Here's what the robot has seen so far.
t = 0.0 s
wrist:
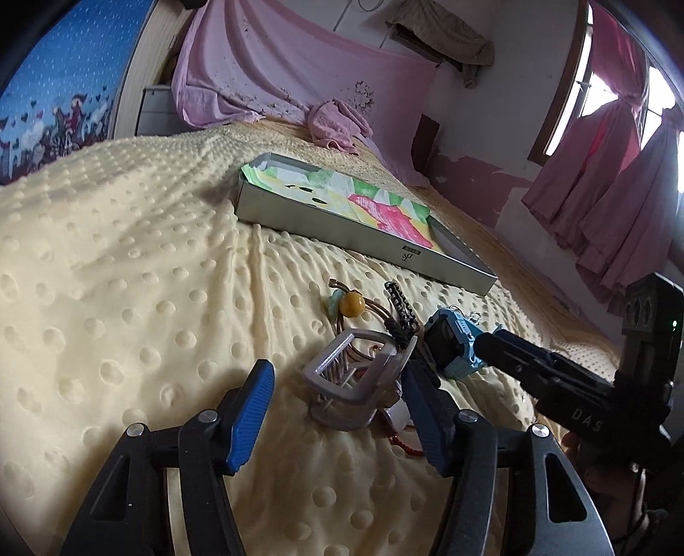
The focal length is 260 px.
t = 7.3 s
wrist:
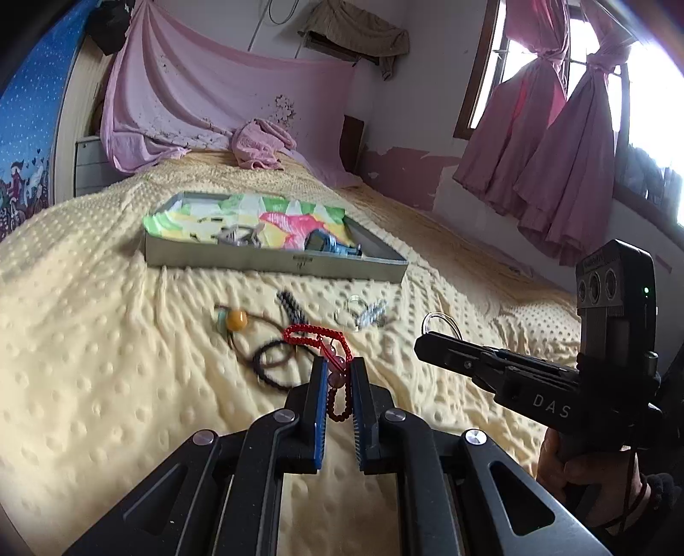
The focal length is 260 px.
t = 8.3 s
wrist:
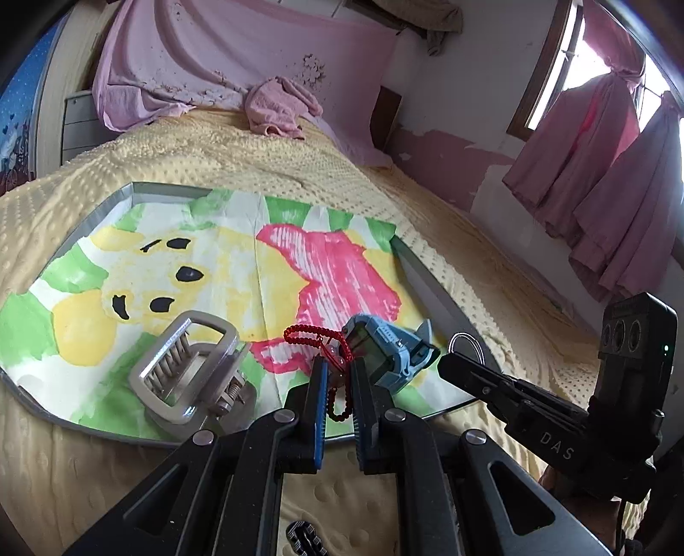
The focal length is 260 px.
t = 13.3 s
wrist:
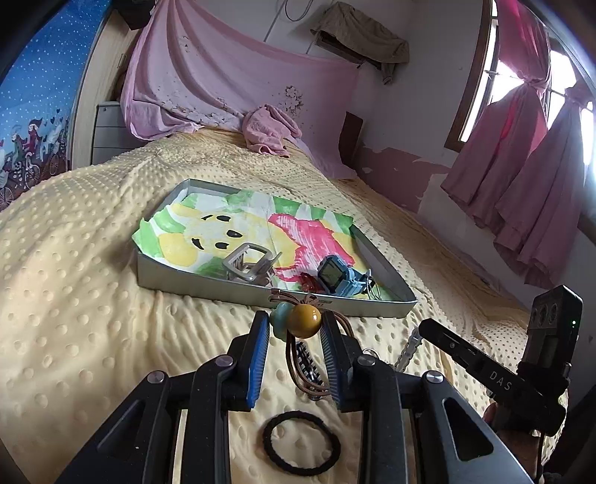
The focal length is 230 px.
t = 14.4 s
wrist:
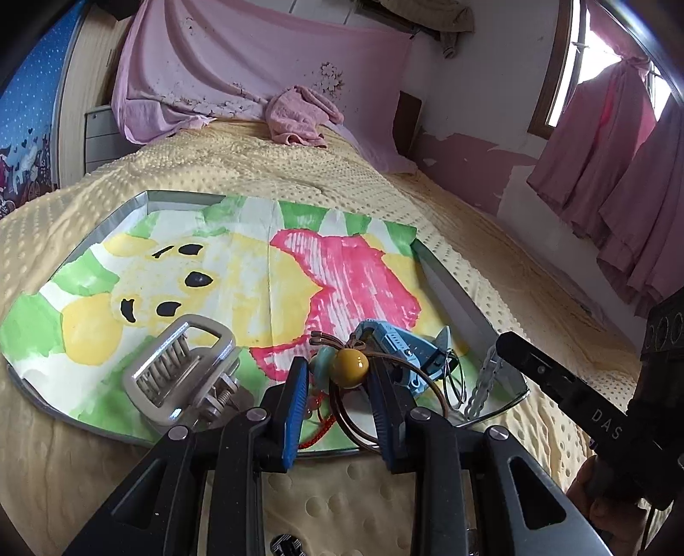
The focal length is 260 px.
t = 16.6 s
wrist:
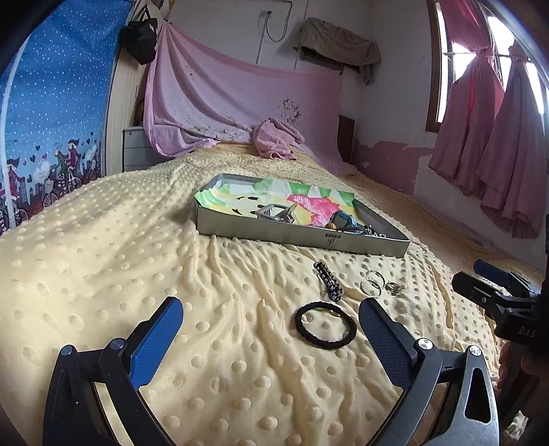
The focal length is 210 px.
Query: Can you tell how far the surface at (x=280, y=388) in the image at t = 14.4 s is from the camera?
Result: 0.094 m
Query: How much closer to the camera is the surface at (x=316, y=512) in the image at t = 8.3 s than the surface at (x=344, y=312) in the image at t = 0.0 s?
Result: 0.083 m
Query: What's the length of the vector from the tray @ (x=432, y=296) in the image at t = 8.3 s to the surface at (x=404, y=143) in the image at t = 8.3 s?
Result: 1.581 m
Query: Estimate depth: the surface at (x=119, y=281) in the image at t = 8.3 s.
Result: 0.146 m
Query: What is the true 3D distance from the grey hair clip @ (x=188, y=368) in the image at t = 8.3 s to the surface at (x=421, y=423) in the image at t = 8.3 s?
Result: 0.117 m
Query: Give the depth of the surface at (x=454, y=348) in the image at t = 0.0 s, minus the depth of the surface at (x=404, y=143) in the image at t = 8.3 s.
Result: -1.284 m
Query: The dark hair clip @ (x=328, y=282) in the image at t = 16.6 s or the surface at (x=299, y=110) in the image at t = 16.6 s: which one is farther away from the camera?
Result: the surface at (x=299, y=110) in the image at t = 16.6 s
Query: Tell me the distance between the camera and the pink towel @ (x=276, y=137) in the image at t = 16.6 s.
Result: 1.246 m
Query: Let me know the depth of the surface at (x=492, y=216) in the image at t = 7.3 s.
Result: 1.011 m
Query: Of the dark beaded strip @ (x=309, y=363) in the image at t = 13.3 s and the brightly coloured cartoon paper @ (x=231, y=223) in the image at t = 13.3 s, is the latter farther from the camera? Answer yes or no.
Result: yes
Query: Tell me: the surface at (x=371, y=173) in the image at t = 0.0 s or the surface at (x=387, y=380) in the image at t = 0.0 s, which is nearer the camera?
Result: the surface at (x=387, y=380) in the image at t = 0.0 s
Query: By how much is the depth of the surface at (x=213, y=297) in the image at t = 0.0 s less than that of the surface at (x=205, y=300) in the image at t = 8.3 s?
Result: 0.037 m
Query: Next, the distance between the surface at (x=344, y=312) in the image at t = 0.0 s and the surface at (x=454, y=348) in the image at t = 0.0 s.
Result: 0.086 m
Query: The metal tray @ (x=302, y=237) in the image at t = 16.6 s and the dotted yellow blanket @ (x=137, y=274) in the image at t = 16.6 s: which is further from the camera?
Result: the metal tray
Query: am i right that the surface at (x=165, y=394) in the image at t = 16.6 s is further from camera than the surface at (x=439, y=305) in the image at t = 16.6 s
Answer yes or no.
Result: no
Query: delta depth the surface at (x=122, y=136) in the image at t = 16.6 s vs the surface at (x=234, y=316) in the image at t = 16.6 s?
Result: 0.890 m
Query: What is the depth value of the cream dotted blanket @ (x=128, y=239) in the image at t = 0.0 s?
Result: 0.126 m
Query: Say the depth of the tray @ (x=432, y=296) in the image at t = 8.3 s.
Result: 0.285 m
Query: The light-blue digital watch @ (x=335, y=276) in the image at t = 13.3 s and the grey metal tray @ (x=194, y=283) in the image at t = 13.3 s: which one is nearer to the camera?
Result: the grey metal tray
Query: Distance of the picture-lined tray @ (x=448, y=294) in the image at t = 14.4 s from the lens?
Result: 0.271 m
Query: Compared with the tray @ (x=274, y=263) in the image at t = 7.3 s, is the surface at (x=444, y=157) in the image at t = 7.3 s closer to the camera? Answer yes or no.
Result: no
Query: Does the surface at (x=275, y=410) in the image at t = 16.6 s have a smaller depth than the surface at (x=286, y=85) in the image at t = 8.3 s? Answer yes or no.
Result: yes
